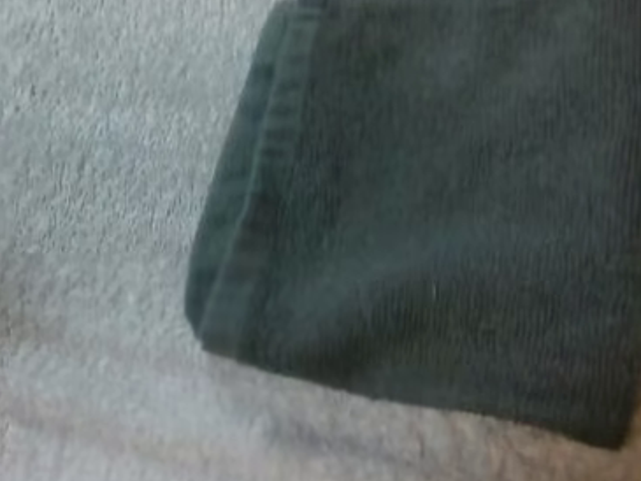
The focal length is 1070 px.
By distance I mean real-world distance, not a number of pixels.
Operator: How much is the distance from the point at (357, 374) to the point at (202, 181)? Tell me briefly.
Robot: I get 3.8 inches.
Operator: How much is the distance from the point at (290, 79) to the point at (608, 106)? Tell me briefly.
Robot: I get 4.3 inches.
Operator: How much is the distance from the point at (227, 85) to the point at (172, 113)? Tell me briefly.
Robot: I get 0.9 inches.
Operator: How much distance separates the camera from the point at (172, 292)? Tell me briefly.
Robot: The camera is 15.5 inches from the point at (172, 292).
